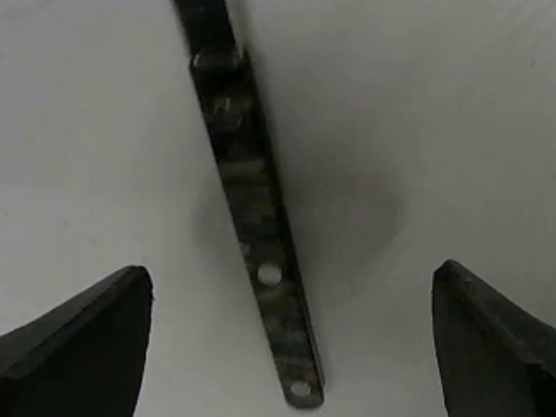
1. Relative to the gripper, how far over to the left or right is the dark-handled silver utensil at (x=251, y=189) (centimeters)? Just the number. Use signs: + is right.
-0.9
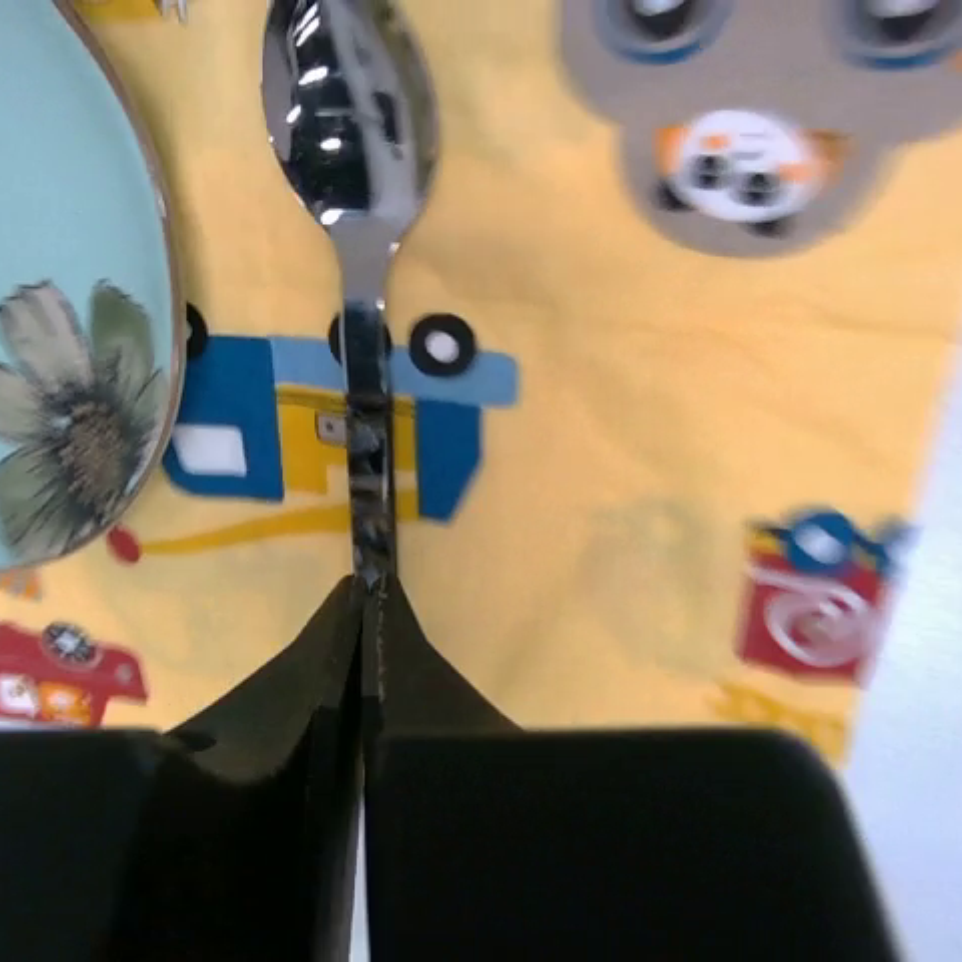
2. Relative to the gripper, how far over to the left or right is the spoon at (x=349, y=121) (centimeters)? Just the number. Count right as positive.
-0.6
